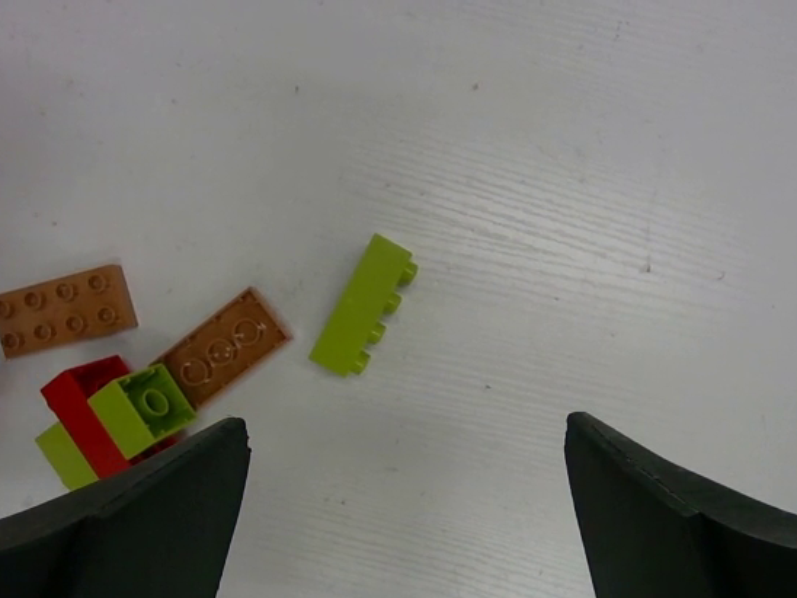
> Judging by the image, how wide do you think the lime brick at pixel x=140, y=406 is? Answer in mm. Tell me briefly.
About 36 millimeters.
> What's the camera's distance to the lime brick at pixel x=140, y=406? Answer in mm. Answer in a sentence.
The depth is 253 millimeters.
